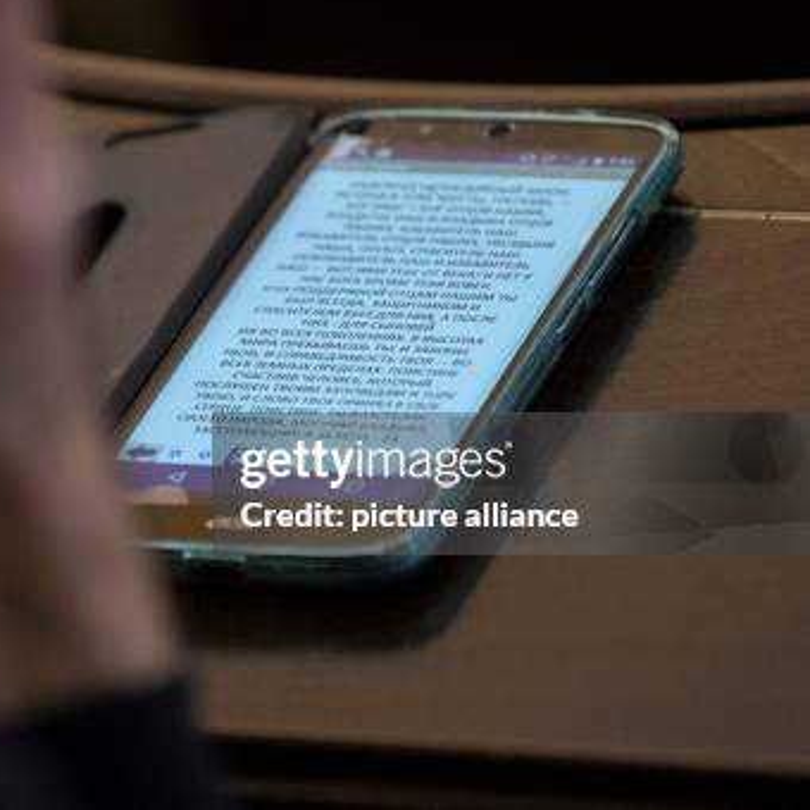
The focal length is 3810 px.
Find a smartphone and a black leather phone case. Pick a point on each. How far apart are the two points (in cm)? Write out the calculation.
Smartphone: pixel (389, 315), depth ≈ 79.0 cm
Black leather phone case: pixel (127, 260), depth ≈ 83.4 cm
Gap across the image ≈ 5.5 cm
Depth gap = 83.4 − 79.0 = 4.4 cm
Straight-line distance = √(gap across the image² + depth gap²) = √(5.5² + 4.4²) = 7.0 cm
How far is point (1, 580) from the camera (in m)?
0.63
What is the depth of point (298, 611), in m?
0.73
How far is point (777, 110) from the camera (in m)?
0.89
